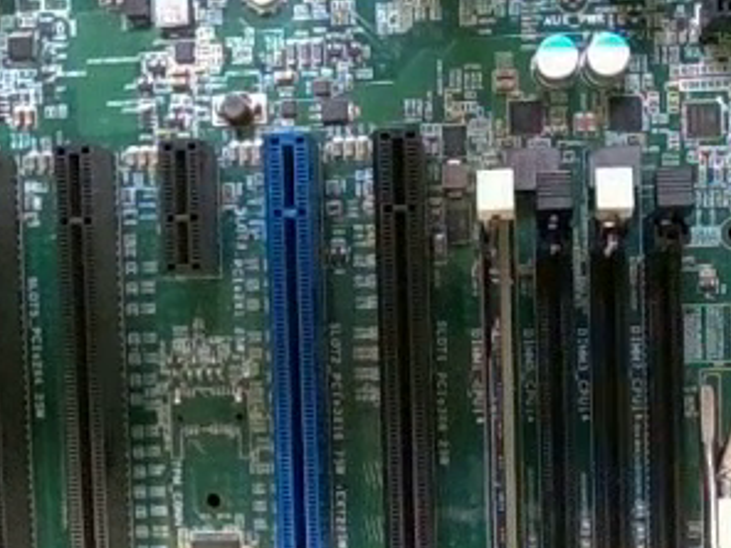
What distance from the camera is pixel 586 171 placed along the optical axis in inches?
7.26

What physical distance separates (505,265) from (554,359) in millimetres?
20

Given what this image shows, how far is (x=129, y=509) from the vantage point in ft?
0.637

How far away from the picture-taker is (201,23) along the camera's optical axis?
197 millimetres

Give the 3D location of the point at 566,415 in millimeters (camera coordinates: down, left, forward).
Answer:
(27, -38, 180)

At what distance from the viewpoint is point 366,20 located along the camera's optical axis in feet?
0.633

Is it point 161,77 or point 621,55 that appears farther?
point 161,77

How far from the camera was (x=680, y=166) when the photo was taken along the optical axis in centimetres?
16.6

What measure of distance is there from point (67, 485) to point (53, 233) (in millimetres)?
50

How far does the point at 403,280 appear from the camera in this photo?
0.605ft

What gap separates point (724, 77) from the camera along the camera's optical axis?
183 millimetres

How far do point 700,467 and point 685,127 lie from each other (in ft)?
0.210

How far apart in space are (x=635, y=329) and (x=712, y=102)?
45mm

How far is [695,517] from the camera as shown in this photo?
0.177m

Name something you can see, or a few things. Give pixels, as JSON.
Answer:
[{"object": "ram", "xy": [512, 492]}]

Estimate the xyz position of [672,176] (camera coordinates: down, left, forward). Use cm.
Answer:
(-1.7, -5.3, 16.6)
